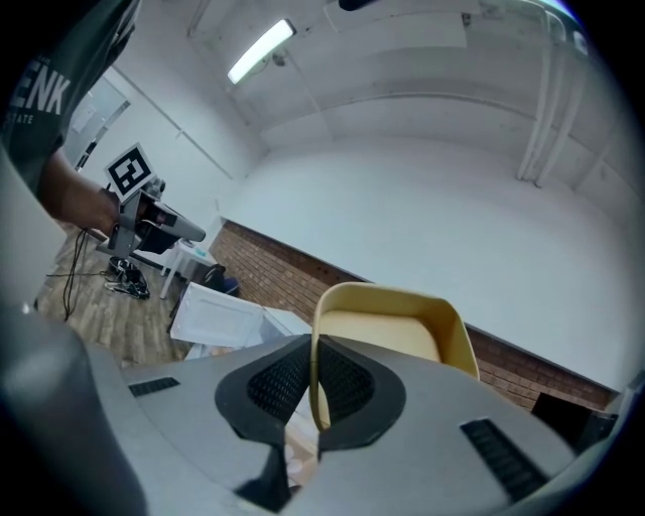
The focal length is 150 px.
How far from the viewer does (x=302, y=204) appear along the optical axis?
156.7 cm

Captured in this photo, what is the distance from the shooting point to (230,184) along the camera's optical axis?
260.5 centimetres

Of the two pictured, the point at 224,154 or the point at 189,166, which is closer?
the point at 189,166

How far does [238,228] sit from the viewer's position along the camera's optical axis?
2.34m

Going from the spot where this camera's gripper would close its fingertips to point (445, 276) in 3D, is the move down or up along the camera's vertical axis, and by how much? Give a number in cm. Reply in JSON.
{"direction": "down", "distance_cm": 5.6}

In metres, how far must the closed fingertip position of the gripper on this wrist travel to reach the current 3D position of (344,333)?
0.04

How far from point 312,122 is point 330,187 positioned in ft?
4.30

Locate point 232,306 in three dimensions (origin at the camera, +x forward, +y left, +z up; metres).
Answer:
(0.603, 0.384, -0.215)

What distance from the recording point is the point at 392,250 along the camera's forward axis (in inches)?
37.80

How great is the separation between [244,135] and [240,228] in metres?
1.99

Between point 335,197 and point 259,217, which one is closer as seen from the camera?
point 335,197

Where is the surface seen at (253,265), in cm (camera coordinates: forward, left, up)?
(174.6, 79.4, -8.9)

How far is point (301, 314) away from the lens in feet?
3.96

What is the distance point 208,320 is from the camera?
53.7cm

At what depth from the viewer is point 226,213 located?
2.48 m

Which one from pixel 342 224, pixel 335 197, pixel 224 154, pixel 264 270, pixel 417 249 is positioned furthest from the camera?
pixel 224 154

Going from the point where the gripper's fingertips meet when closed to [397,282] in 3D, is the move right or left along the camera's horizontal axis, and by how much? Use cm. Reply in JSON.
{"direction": "right", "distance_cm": 48.1}

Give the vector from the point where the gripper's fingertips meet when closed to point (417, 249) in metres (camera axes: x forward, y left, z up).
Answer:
(0.779, -0.638, 0.109)

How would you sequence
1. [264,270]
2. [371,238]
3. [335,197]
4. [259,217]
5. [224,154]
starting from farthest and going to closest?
[224,154], [259,217], [264,270], [335,197], [371,238]

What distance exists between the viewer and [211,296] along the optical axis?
1.744 feet

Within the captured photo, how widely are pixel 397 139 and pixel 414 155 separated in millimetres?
415

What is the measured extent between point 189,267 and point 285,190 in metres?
2.43

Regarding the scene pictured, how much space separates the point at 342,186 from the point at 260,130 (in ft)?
8.19

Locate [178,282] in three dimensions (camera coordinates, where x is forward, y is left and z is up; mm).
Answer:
(2279, 2677, -467)

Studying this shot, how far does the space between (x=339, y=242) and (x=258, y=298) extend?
3.283ft

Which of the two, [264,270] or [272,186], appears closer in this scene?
[264,270]

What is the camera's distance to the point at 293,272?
1428 millimetres
